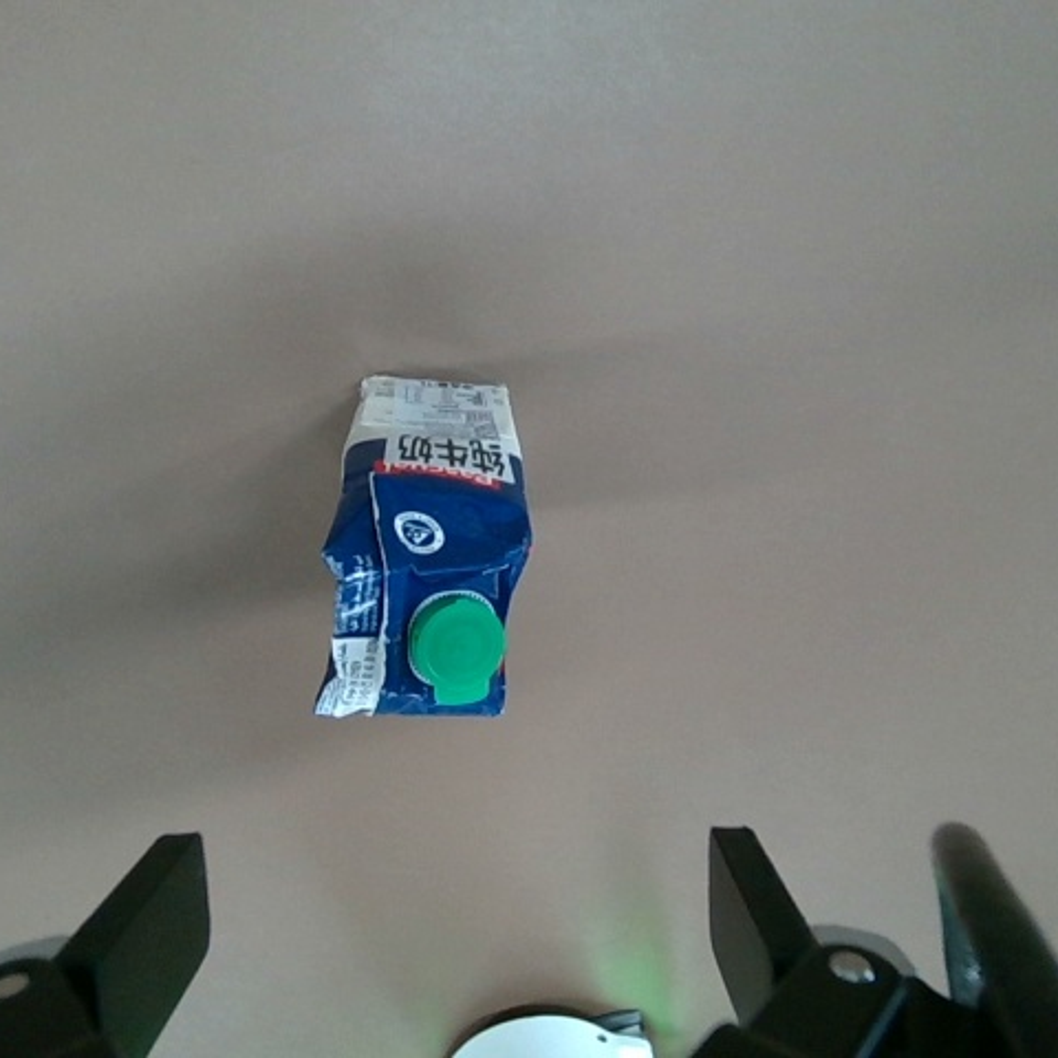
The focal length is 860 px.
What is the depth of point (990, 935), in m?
0.116
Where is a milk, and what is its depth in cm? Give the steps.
Pixel: (433, 585)
Edge pixels: (325, 544), (527, 553)
Size in the image = sqrt((527 - 325)**2 + (553 - 544)**2) = 202 px
Real size ~ 6.8 cm
Depth = focal length * real size / size in the image = 860 * 6.8 / 202 = 29.0 cm
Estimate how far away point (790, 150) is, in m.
0.418
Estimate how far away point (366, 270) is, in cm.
42.3
